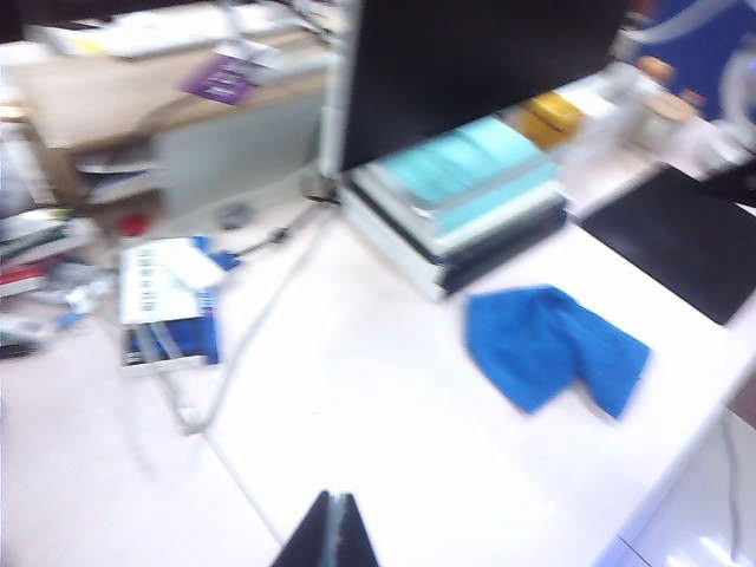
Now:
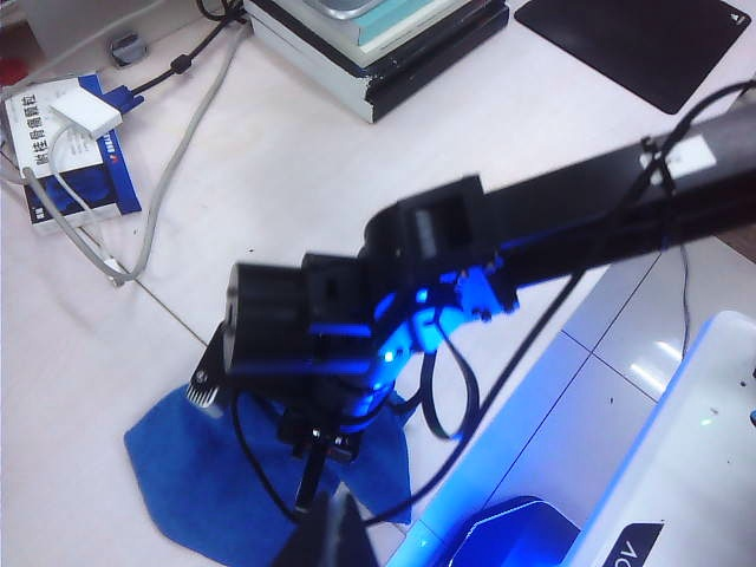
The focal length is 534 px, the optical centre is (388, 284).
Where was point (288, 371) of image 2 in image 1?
moved
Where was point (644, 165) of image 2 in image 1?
moved
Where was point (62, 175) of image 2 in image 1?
[158, 324]
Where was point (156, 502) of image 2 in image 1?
out of view
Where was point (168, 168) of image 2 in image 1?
[251, 325]
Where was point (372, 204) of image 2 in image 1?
[433, 381]
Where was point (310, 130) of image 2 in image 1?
[381, 303]
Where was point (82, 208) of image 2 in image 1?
[169, 356]
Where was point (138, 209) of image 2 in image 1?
[218, 362]
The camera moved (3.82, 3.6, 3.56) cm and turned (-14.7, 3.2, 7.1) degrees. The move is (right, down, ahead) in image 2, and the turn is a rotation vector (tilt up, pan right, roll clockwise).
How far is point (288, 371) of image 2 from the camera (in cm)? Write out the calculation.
Match in image 1: it moved, so can't triangulate
Estimated depth ≈ 28.6 cm
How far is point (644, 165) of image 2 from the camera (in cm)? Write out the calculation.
Match in image 1: it moved, so can't triangulate
Estimated depth ≈ 23.0 cm
